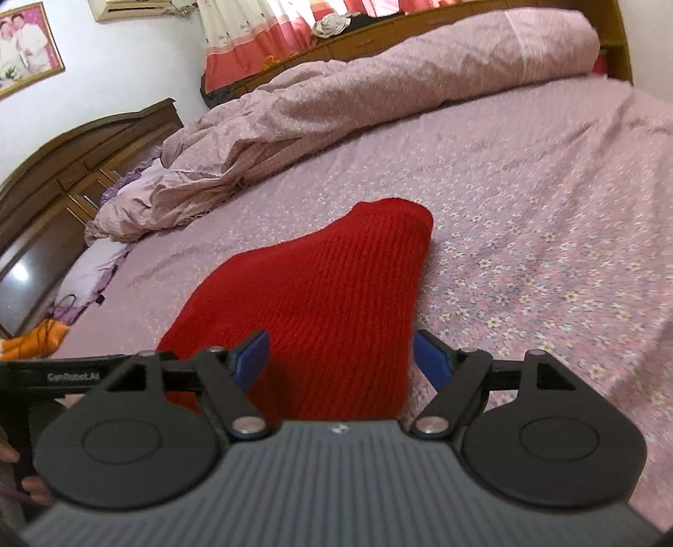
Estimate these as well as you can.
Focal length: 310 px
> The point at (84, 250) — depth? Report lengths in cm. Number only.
103.3
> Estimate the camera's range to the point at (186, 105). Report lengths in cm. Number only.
207.9
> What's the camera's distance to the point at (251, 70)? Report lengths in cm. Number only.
220.3
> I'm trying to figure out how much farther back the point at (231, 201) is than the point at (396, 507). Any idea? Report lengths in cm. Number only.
69.8
